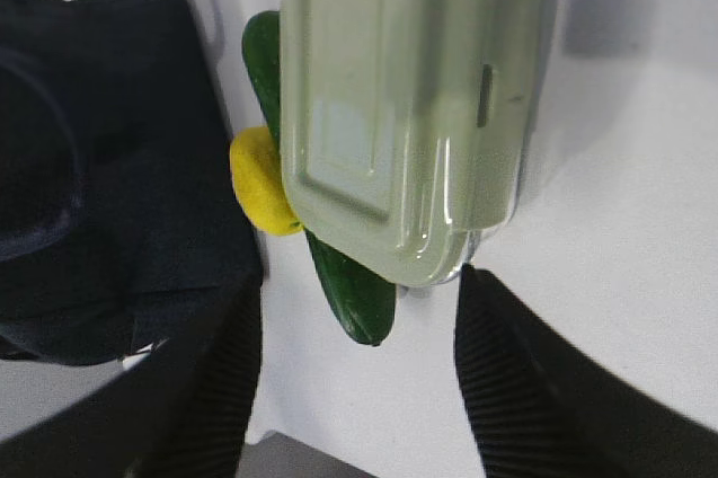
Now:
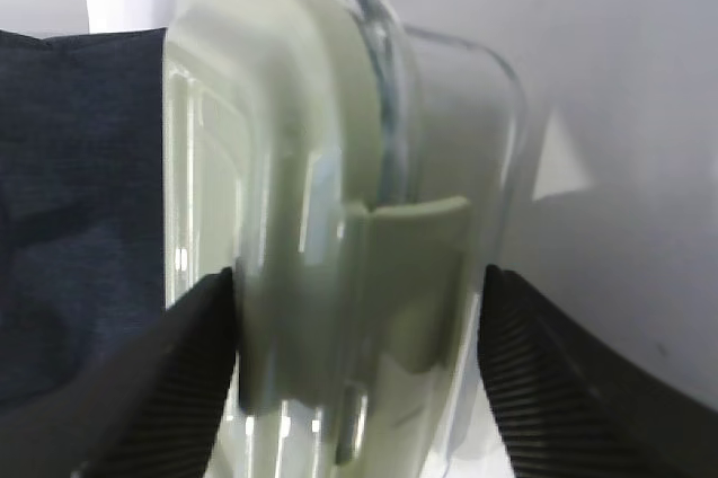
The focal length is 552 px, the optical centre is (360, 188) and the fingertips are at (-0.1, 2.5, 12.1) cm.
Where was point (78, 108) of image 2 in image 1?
[113, 48]
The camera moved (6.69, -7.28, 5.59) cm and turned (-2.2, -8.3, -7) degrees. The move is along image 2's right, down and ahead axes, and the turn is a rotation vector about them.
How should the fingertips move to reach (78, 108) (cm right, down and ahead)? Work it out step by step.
Match in image 1: (113, 48)
Lens distortion: small
Without the rotation = (113, 48) rotated by (2.2, 8.3, 7) degrees = (220, 9)
Parallax in x = 220 - 78 = 142 px
Pixels from centre = 220 - 360 = -140 px
Depth = (focal length · move right - pixels from centre · move ahead) / parallax = (552 · 6.69 - (-140) · 5.59) / 142 = (3692.88 - (-782.6)) / 142 = 4475.48 / 142 = 31.5 cm
Right of the camera = (x - centre x) · depth / focal length = (78 - 360) · 31.5 / 552 = -16.1 cm
Down from the camera = (y - centre y) · depth / focal length = (108 - 188) · 31.5 / 552 = -4.6 cm
Offset = (right, down, depth) - fingertips = (-16.1, -4.6, 31.5) - (-0.1, 2.5, 12.1) = (-16.0, -7.1, 19.4) cm
Between the fingers? no
